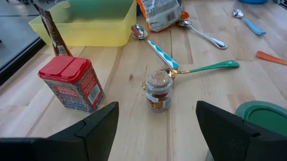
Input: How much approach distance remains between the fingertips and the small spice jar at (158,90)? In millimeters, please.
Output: Approx. 87 mm
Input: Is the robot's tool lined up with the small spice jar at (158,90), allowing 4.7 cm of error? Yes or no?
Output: Yes
